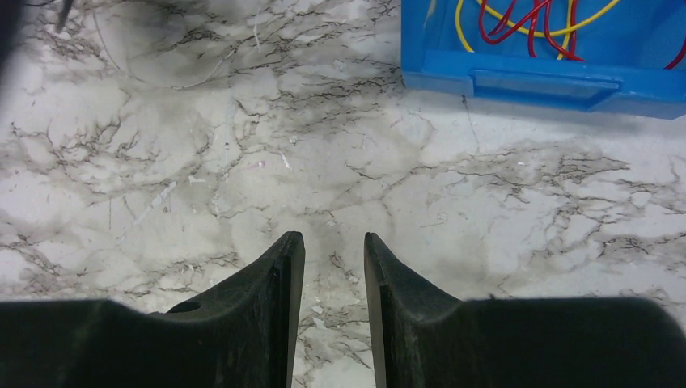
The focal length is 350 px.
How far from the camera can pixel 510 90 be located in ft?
0.685

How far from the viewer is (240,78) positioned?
29.9 cm

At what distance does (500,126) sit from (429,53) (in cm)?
8.0

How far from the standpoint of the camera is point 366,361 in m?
0.260

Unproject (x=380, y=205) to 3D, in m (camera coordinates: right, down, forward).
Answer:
(0.026, 0.007, 0.262)

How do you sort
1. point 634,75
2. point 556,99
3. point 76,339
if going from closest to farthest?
1. point 76,339
2. point 634,75
3. point 556,99

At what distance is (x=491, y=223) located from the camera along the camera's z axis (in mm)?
241

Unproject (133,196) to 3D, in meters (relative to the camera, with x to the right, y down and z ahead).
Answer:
(-0.198, 0.000, 0.325)

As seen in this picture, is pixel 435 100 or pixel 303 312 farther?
pixel 303 312

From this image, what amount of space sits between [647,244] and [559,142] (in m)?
0.082

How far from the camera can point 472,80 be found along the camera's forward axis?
20.0 cm

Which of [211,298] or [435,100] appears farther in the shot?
[435,100]

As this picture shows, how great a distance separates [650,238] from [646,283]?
0.028 metres

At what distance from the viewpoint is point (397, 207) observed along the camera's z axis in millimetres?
258

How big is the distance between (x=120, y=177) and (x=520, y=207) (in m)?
0.346

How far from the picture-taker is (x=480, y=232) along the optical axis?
0.242m

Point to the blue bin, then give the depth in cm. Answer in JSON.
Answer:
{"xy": [535, 76], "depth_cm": 18.7}

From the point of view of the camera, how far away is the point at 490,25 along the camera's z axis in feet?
0.791
